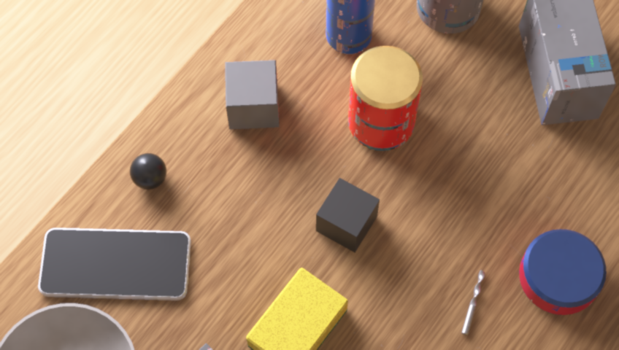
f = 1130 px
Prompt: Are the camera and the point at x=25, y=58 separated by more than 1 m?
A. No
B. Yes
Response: B

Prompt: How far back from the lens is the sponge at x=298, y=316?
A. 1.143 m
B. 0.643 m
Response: A

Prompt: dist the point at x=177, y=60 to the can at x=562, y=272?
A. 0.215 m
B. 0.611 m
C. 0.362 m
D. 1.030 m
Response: D

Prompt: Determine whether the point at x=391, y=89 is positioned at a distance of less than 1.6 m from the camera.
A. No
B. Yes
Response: B

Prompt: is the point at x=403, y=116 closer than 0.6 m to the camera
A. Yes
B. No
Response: B

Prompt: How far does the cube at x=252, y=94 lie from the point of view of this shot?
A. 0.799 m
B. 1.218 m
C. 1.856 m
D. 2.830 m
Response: B

